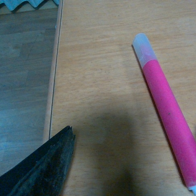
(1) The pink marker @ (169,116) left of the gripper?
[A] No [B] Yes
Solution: A
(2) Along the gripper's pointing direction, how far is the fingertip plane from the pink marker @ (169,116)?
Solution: 1.1 centimetres.
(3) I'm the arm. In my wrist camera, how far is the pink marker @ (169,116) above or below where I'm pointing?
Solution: Up: 0.6 centimetres.
